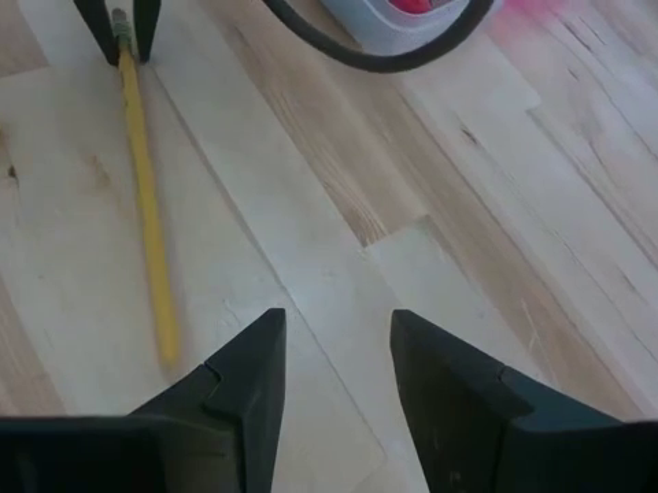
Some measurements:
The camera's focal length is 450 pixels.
Taking depth into account, the spot at (455, 310) and the spot at (133, 62) are 198 millimetres apart.
The spot at (337, 415) and the spot at (507, 201) sit about 152 millimetres from each other.
From where the picture was taken, the spot at (517, 460) is about 58 millimetres away.
Given the spot at (377, 229) and the spot at (507, 201), the farther one from the lens is the spot at (507, 201).
Along the viewing axis, the spot at (542, 123) lies beyond the spot at (337, 415) by 112 millimetres.
Between the spot at (377, 229) and the spot at (542, 123), the distance is 148 millimetres.
Judging by eye, the spot at (455, 310) is 215 millimetres from the camera.
